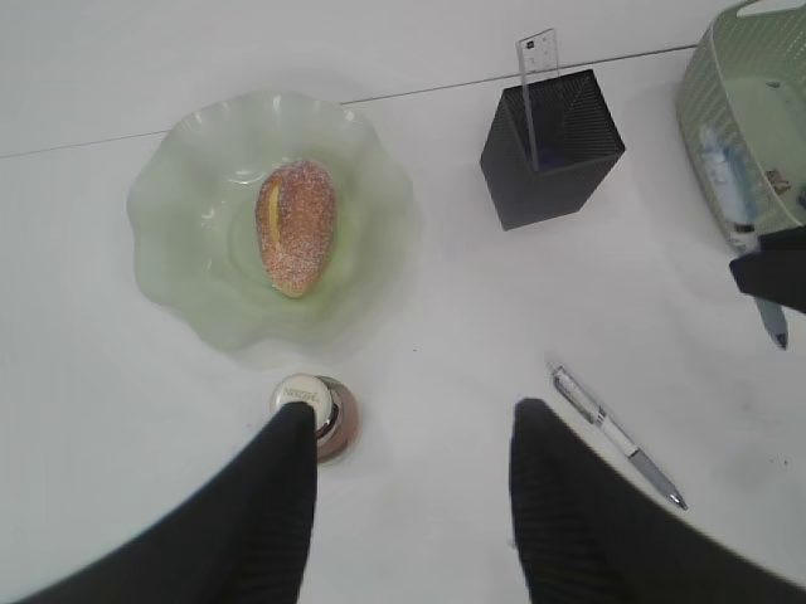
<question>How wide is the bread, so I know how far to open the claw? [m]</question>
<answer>0.057 meters</answer>
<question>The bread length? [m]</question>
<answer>0.107 meters</answer>
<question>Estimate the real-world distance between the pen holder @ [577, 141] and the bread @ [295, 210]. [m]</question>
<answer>0.238 meters</answer>
